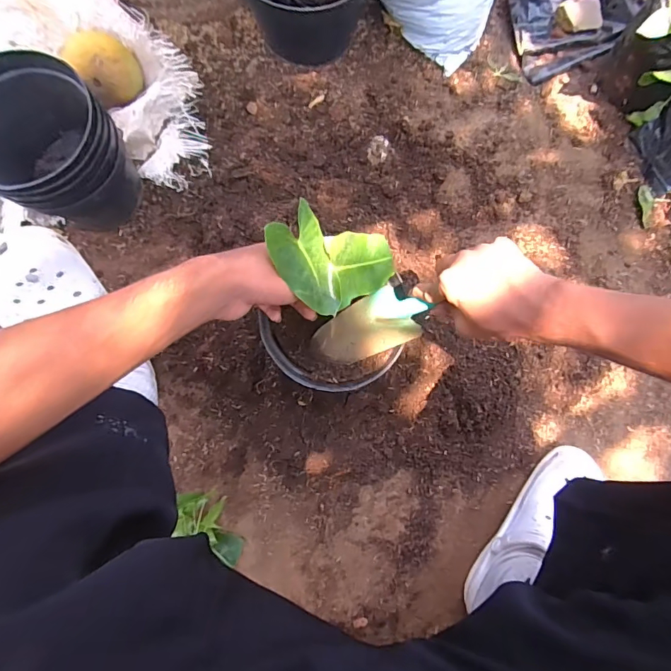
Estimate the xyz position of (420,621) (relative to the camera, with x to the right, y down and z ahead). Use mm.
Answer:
(121, 403, 596)

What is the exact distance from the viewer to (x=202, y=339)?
0.67 metres

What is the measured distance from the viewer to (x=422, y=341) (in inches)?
25.92

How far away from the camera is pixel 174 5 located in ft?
2.42

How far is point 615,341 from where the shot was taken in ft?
0.96

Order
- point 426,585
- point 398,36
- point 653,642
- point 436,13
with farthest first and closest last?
1. point 398,36
2. point 436,13
3. point 426,585
4. point 653,642

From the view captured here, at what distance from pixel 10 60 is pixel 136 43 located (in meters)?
0.20

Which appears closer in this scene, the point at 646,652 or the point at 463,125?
the point at 646,652

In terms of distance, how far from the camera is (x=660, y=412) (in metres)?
0.62

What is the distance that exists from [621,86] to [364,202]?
0.47 m

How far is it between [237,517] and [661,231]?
2.613ft

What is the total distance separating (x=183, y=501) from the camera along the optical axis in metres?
0.61

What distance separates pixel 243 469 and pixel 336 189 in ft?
1.48

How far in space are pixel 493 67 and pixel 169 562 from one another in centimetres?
86.2

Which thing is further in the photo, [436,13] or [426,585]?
[436,13]

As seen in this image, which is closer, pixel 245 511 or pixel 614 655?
pixel 614 655

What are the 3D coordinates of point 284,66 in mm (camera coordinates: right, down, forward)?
(-86, -467, 755)

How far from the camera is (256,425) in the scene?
642 millimetres

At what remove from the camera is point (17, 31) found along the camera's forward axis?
28.89 inches

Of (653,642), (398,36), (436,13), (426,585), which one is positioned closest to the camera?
(653,642)

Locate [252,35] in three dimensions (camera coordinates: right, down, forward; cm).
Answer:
(-14.1, -51.9, 75.9)

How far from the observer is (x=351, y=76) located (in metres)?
0.75

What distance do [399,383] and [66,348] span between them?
44.5 centimetres
